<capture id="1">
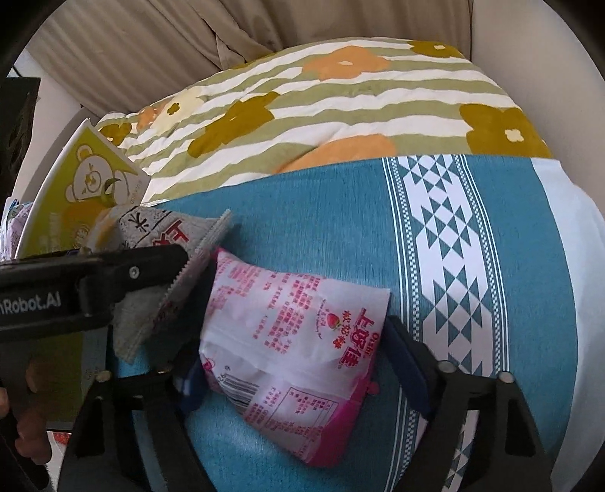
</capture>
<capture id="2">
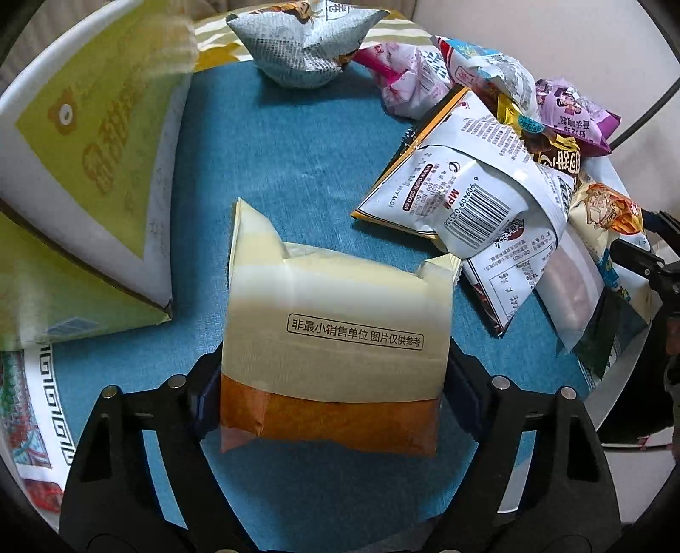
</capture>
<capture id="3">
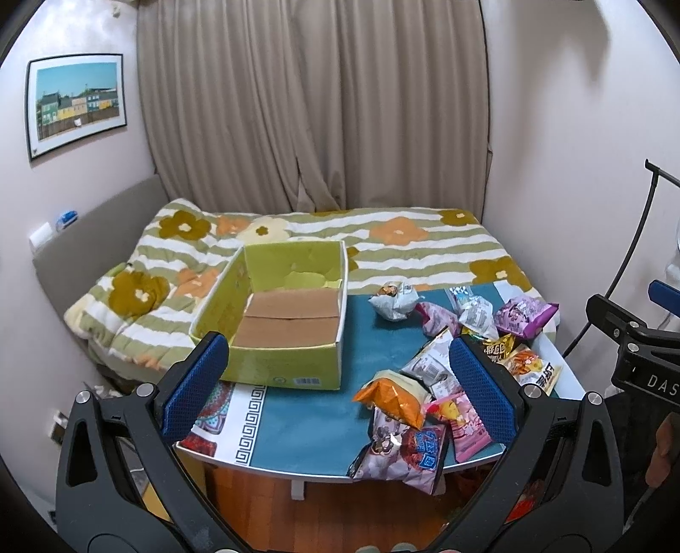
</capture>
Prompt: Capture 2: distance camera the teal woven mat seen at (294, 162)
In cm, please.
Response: 13.6

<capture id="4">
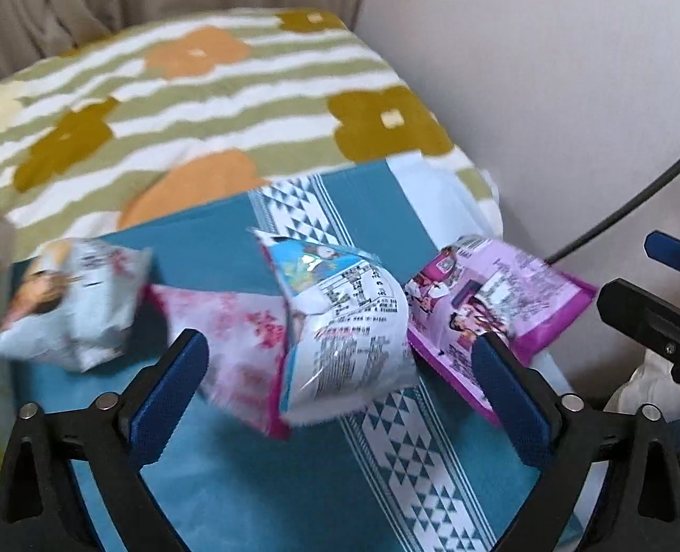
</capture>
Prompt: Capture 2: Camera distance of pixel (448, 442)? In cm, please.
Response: 9.9

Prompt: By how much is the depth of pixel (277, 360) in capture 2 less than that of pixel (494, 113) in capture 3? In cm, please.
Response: 105.8

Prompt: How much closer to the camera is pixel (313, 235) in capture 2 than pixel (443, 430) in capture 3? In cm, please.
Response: 18.7

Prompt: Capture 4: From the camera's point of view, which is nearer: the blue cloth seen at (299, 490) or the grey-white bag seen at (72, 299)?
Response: grey-white bag

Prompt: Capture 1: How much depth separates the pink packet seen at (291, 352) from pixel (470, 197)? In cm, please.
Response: 3.8

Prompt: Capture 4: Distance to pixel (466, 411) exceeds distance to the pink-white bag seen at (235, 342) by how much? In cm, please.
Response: 4.1

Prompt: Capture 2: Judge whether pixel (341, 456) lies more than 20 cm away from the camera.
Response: No

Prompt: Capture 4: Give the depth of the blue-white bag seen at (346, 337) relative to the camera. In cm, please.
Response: 17.1

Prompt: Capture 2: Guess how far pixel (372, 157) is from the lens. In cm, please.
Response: 14.5

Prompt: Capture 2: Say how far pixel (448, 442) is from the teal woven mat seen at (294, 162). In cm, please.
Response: 17.0

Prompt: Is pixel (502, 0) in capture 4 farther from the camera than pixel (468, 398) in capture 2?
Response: Yes

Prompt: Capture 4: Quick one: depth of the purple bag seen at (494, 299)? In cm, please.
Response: 18.8

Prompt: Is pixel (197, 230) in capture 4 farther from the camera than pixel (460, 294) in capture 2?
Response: Yes

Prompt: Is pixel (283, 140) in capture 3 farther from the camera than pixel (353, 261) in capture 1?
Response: Yes

